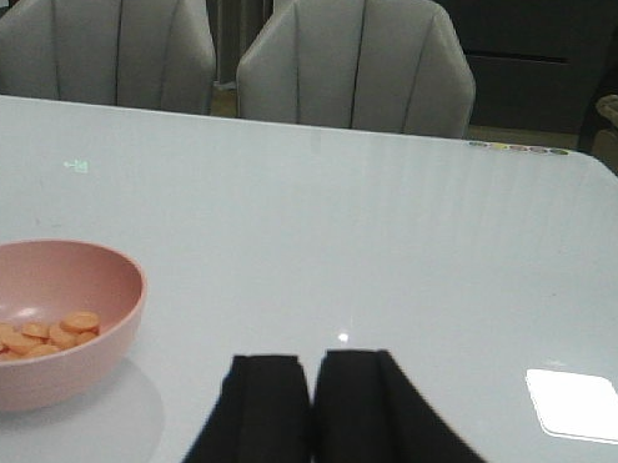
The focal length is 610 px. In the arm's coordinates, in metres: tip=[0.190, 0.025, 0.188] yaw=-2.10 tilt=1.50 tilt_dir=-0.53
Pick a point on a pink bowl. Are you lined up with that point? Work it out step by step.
Pink bowl: pixel (19, 282)
Going straight down, the gripper lands at: (313, 400)
Gap right in the picture ≈ -0.186 m
Gap up in the picture ≈ 0.263 m
Picture right, in the arm's axes = (cos(yaw), sin(yaw)) = (cos(-2.10), sin(-2.10)) = (-0.505, -0.863)
Picture up, in the arm's axes = (-sin(yaw), cos(yaw)) = (0.863, -0.505)
Move = gap right · picture right + gap up · picture up = -0.186 · (-0.505, -0.863) + 0.263 · (0.863, -0.505) = (0.321, 0.028) m
Target = tip + move = (0.190, 0.025) + (0.321, 0.028) = (0.511, 0.053) m
Length of the move = √(0.321² + 0.028²) = 0.322 m
Lined up (within 0.02 m)? 0.322 ≥ 0.02, so no
